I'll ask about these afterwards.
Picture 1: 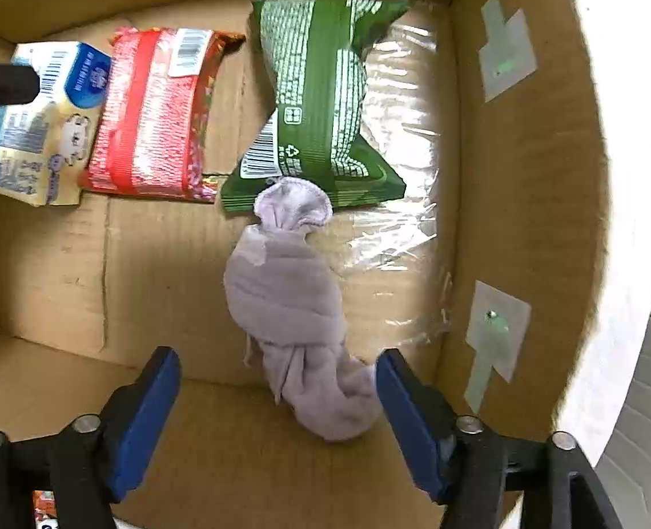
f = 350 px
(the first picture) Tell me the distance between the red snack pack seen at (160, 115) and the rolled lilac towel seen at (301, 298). 10.9 cm
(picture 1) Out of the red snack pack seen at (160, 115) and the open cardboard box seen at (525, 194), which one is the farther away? the red snack pack
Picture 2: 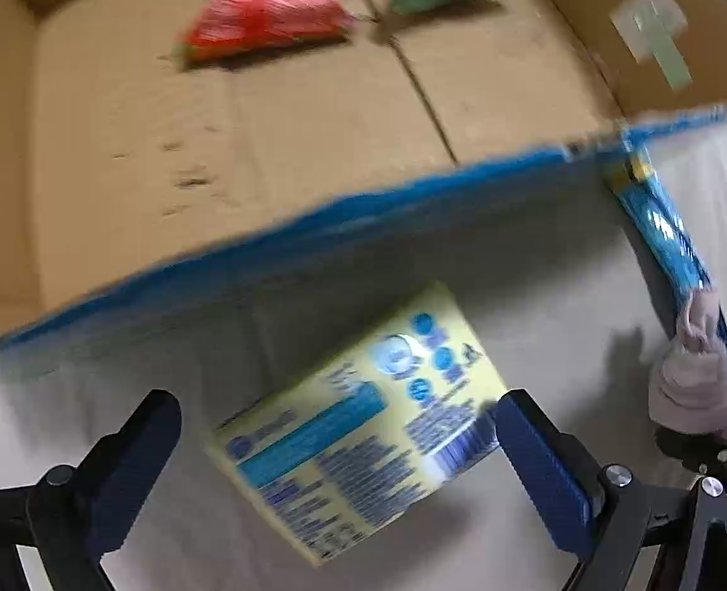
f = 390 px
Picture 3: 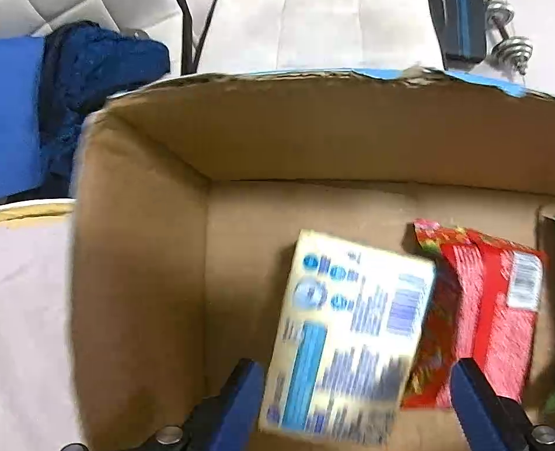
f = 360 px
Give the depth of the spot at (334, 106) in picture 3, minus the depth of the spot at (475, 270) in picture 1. -4.7 cm
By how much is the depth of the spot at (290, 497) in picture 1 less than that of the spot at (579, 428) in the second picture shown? 2.5 cm
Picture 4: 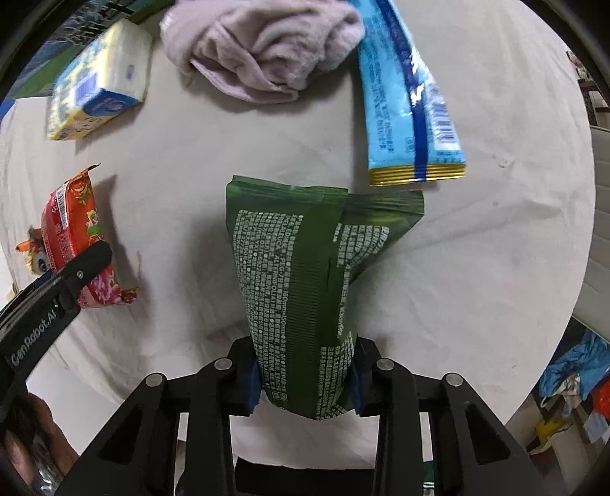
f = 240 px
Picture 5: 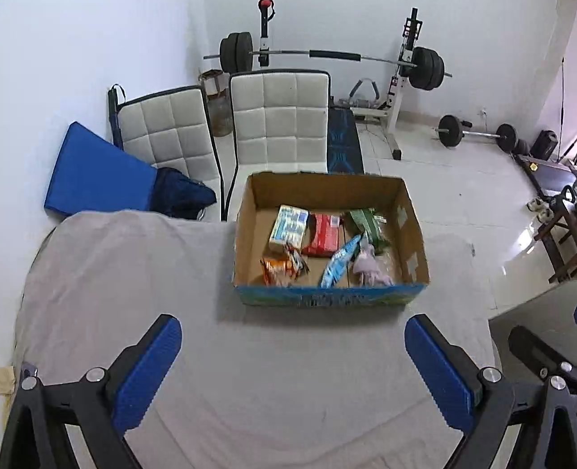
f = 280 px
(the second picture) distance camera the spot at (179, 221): 12.2 cm
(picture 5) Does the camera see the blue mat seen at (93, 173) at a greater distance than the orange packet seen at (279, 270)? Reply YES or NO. YES
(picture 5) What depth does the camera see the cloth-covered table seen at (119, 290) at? 50.7 cm
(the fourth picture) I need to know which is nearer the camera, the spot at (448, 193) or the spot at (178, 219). the spot at (448, 193)
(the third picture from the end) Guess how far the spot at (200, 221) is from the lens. 19.5 cm
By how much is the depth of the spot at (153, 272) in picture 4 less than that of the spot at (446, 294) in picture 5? 38.9 cm
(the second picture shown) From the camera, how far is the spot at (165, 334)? 12.6 cm
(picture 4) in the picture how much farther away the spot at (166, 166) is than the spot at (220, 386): 4.1 cm
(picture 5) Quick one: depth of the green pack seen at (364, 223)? 55.1 cm
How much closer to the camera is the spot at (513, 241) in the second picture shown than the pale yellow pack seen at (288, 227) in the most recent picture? 40.8 cm
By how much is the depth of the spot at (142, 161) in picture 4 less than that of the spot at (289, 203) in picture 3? 8.9 cm
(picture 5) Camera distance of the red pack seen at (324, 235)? 55.9 cm
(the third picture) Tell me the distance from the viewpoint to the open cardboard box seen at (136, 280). 13.7 cm
